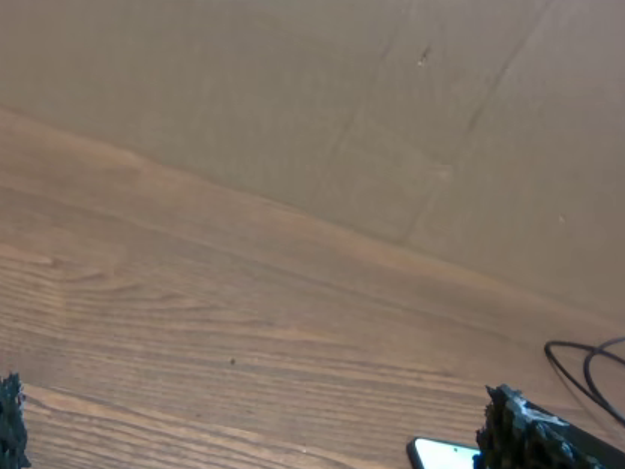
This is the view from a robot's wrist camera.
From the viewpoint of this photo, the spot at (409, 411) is 15.6 in away.
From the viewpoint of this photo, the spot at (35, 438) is 9.4 in away.
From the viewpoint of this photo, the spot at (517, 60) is 23.9 in away.
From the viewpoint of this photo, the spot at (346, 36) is 22.2 in away.
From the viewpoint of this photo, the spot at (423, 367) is 18.0 in away.
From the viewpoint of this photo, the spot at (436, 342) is 20.0 in away.
